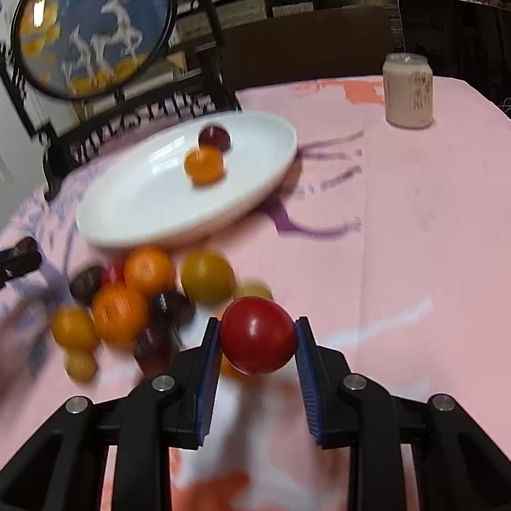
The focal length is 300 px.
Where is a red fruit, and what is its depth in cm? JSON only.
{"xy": [257, 335], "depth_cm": 10.6}
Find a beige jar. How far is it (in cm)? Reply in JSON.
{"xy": [408, 90], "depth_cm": 28.3}
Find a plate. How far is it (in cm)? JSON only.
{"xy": [148, 205], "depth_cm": 31.4}
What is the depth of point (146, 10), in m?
0.34
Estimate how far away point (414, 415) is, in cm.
6.5
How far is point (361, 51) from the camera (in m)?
0.86
